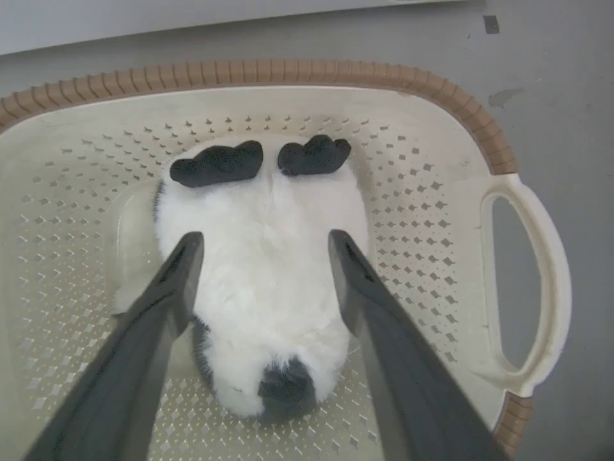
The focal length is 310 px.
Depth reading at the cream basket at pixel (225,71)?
14.4 cm
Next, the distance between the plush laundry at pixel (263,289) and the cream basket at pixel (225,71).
11.6 cm
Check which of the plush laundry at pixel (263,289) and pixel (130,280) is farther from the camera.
pixel (130,280)
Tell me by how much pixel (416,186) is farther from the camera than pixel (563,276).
7.0 cm
